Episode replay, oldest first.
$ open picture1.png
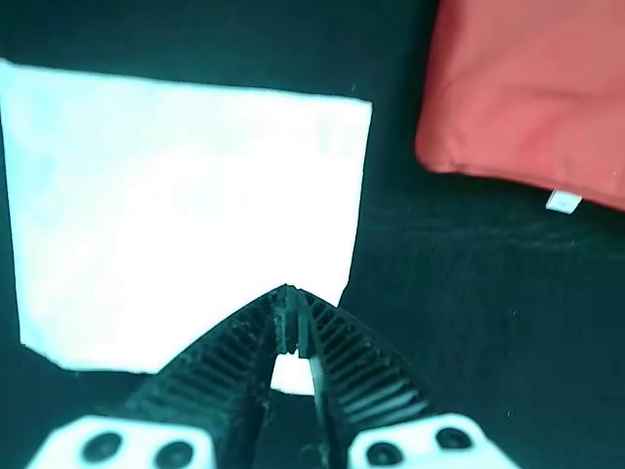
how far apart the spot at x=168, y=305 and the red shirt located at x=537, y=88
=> around 21.6 centimeters
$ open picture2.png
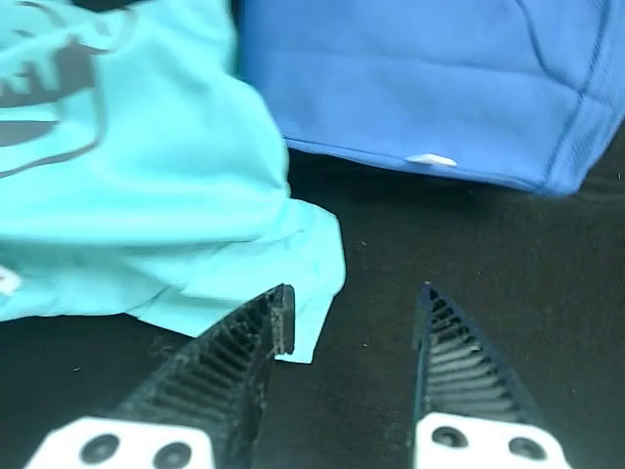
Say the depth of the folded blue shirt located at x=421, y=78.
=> around 20.0 centimeters
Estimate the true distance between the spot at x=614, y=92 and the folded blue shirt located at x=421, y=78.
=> around 8.9 centimeters
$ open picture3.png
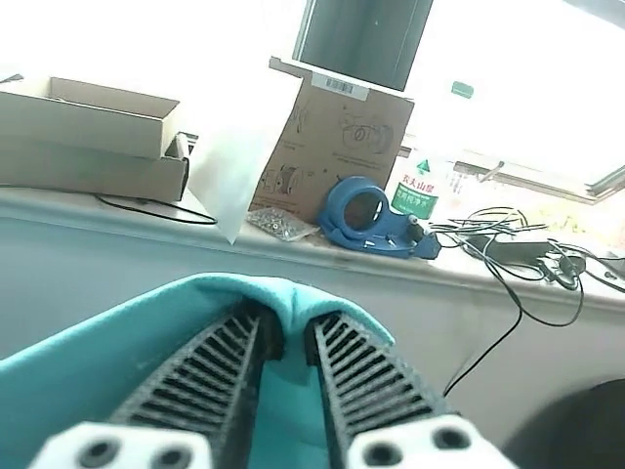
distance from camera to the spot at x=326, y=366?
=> around 9.8 centimeters
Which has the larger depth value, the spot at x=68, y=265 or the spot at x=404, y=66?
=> the spot at x=404, y=66
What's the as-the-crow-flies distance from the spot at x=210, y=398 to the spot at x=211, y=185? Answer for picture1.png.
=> around 16.2 centimeters
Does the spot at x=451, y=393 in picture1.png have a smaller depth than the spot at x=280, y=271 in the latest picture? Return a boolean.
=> true
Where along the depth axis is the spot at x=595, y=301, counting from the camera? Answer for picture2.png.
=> around 28.5 centimeters
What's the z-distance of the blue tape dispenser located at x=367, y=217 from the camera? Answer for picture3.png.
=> around 52.6 centimeters
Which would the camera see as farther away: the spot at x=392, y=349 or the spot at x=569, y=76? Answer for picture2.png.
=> the spot at x=392, y=349
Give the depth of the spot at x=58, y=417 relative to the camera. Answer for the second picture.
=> around 26.7 centimeters
